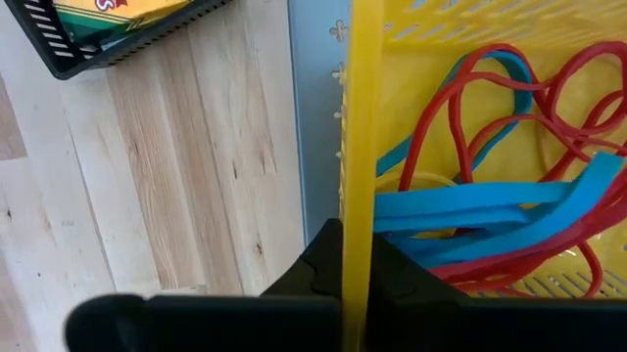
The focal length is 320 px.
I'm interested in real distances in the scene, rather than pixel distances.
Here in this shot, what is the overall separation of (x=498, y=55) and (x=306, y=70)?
86 millimetres

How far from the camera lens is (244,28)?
0.27 meters

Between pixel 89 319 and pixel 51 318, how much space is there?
38.3cm

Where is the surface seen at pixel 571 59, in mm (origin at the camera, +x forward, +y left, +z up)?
(143, -116, 54)

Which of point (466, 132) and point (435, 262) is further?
point (466, 132)

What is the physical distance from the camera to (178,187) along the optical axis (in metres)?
0.29

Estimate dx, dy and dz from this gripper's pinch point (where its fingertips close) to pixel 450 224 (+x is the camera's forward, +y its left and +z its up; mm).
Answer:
(16, -43, 0)

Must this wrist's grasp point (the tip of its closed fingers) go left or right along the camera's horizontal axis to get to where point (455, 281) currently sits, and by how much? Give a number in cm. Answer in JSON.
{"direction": "right", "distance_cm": 5.0}

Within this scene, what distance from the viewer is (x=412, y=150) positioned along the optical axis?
13.5 cm

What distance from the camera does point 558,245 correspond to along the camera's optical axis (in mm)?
137

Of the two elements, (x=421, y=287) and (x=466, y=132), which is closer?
(x=421, y=287)

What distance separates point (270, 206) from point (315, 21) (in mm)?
198

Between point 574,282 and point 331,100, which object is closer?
point 331,100

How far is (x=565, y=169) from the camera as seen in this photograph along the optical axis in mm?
153

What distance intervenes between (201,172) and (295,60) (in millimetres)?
193

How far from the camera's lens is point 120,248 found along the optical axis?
30.1cm

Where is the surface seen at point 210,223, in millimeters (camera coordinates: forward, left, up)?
(298, 99, -43)

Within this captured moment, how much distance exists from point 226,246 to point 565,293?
0.26 m

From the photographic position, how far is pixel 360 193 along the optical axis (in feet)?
0.20

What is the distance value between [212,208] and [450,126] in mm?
224

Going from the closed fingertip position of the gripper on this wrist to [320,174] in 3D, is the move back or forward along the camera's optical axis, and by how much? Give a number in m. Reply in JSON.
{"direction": "forward", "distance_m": 0.026}

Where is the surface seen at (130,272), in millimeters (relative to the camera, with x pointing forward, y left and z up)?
(306, 178, -91)

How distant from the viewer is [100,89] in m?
0.28

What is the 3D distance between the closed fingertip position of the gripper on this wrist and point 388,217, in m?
0.02

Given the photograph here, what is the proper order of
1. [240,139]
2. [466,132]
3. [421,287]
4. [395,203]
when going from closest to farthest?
[421,287] → [395,203] → [466,132] → [240,139]

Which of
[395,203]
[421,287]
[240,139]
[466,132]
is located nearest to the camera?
[421,287]

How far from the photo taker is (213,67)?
274 millimetres
